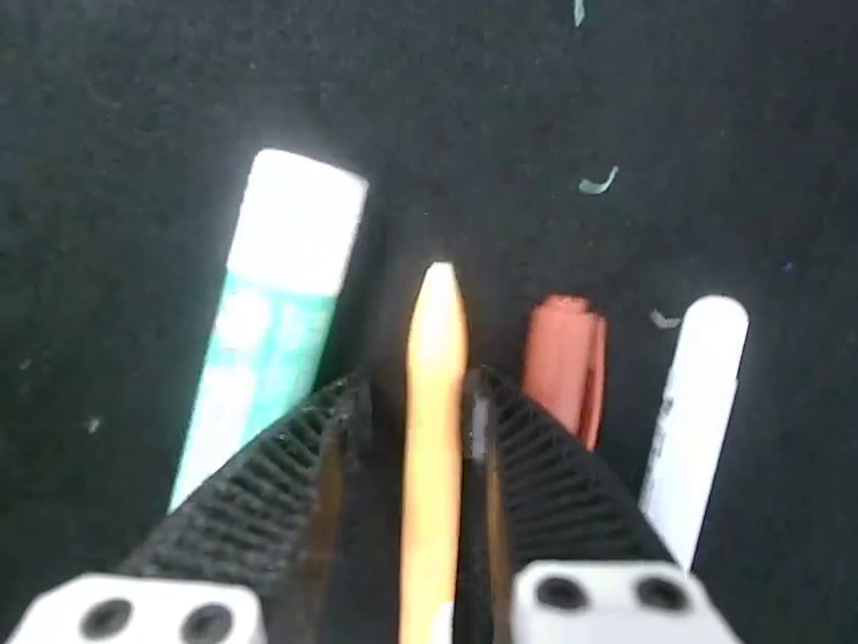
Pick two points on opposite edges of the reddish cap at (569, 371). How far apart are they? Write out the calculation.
Real size ≈ 1.6 cm
Opposite edges: (524, 367), (604, 375)
Apparent size = √((604 − 524)² + (375 − 367)²) = 80 px
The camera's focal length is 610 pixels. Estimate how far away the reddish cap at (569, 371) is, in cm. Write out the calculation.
Depth = focal length × real size / apparent size = 610 × 1.6 / 80 = 12.2 cm
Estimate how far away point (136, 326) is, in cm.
12.3
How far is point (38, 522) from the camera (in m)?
0.128
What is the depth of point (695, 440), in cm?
12.0
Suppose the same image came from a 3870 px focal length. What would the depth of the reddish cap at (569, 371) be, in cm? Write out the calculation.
Depth = focal length × real size / apparent size = 3870 × 1.6 / 80 = 77.4 cm
